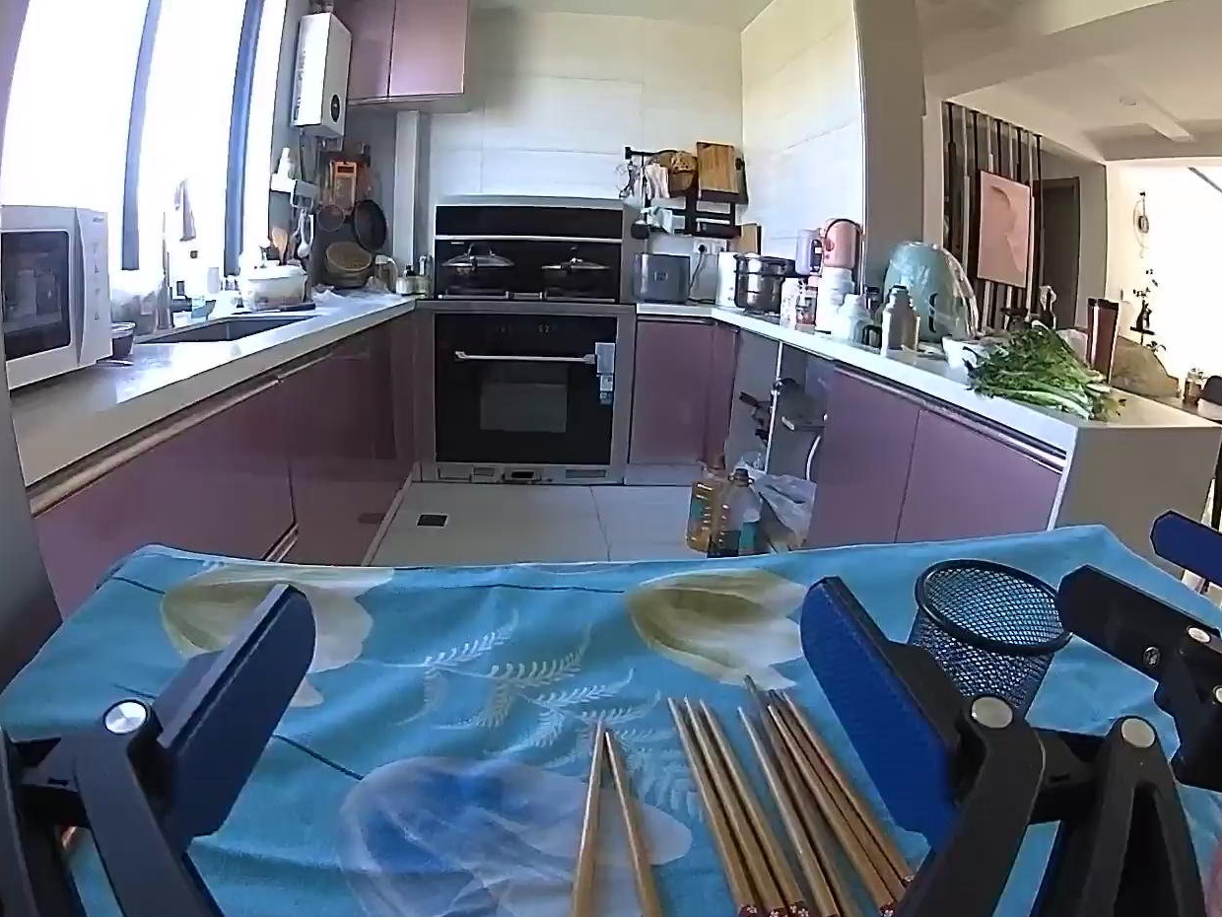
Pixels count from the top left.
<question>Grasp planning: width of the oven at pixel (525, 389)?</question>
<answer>approximately 35.0 inches</answer>
